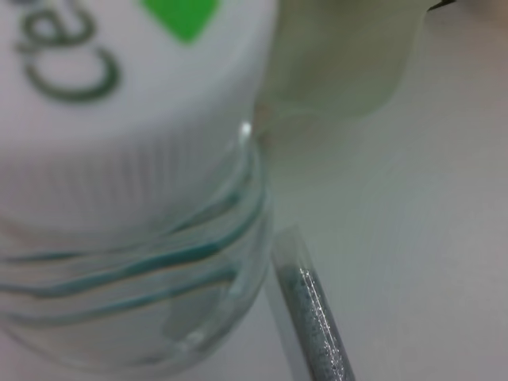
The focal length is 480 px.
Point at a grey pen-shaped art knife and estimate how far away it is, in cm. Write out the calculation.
Position in the image: (314, 321)
Opposite edges: (292, 315), (327, 302)
Span in the image = √((327 − 292)² + (315 − 302)²) = 37 px
Actual span ≈ 1.6 cm
Depth = focal length × actual span / span in the image = 480 × 1.6 / 37 = 20.8 cm
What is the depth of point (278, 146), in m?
0.234
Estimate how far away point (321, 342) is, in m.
0.203
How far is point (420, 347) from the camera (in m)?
0.212
